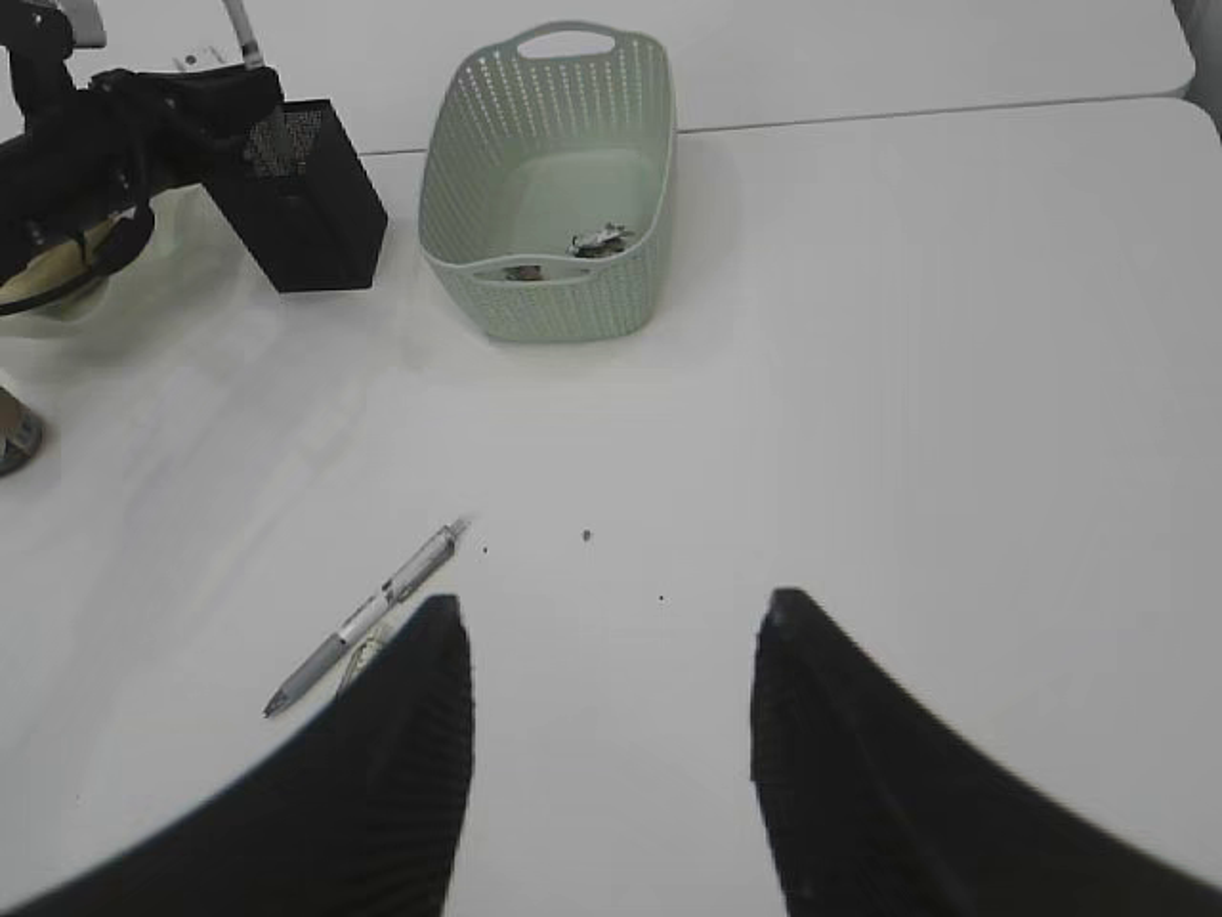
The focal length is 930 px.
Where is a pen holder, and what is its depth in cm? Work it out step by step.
Location: (298, 199)
Opposite edges: (248, 247), (364, 170)
Size in the image = √((364 - 248)² + (247 - 170)²) = 139 px
Physical size ≈ 9.5 cm
Distance from the camera = focal length · physical size / size in the image = 930 · 9.5 / 139 = 63.6 cm
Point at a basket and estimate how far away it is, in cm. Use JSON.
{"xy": [554, 148], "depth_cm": 71.1}
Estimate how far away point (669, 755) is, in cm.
47.3
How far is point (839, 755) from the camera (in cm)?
8.2
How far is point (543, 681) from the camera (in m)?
0.502
